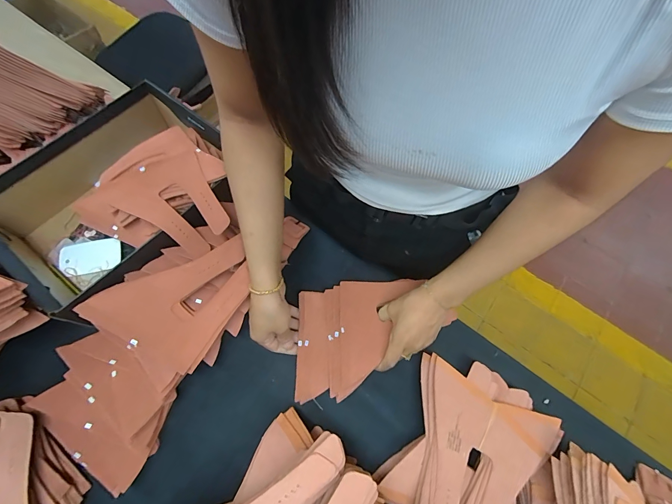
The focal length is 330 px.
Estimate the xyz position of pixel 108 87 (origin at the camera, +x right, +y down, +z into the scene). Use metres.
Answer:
(-0.587, -0.425, 0.857)

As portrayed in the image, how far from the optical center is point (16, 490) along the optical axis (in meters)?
0.369

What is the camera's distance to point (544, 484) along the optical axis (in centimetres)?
41.7

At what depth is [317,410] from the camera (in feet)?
1.561

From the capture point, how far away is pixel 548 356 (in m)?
1.283

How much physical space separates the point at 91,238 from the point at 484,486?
678mm

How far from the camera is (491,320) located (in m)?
1.320

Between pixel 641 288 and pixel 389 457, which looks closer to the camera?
pixel 389 457

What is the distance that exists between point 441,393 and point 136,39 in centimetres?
140.4

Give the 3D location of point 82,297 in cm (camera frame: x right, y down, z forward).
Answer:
(-32.0, 5.8, 41.8)

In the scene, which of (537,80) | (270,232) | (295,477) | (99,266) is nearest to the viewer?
(537,80)

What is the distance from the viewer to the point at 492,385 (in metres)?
0.462

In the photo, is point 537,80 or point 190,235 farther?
point 190,235

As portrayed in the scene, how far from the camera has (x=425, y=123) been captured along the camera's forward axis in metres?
0.228

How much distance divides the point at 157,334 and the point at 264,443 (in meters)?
0.201

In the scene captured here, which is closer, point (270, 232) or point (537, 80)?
point (537, 80)

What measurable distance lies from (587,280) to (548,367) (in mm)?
460

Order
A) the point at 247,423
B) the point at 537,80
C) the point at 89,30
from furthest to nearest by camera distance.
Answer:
the point at 89,30 → the point at 247,423 → the point at 537,80

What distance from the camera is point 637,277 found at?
144.6 centimetres

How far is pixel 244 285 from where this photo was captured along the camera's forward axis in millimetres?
462

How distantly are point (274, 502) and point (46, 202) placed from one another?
1.902 feet

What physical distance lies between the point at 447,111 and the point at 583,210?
21.3 cm

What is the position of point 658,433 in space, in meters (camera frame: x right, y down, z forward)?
(1.128, 0.635, 1.164)
